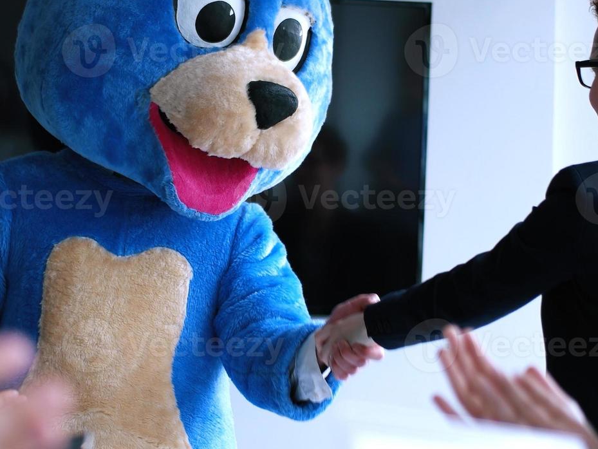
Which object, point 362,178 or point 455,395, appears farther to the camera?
point 362,178

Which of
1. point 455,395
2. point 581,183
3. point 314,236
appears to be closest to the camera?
point 455,395

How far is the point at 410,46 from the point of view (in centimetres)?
263

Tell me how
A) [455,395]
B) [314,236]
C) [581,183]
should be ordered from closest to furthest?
[455,395]
[581,183]
[314,236]

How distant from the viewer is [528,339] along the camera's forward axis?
276 centimetres

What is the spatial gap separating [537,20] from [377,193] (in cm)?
74

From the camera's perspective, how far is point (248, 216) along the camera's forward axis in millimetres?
1588

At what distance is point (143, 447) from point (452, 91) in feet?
5.52

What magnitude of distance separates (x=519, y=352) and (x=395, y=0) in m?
1.13

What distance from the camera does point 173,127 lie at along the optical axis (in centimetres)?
140

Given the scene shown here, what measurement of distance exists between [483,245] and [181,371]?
1498 mm

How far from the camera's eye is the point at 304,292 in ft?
8.58

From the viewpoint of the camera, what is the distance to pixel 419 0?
2.68 meters

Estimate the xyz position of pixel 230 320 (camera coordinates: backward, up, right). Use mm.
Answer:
(-1481, -161, -115)

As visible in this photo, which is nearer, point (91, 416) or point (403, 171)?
point (91, 416)

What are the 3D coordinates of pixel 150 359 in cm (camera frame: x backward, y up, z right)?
(-143, -22, -24)

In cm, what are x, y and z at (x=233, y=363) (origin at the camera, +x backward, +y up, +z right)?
(-149, -23, -11)

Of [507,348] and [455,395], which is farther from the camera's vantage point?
[507,348]

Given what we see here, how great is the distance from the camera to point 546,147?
274 centimetres

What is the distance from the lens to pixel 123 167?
4.63ft

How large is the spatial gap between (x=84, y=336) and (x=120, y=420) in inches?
5.7

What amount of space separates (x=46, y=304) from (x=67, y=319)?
0.05 m

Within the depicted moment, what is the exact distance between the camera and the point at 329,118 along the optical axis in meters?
2.62
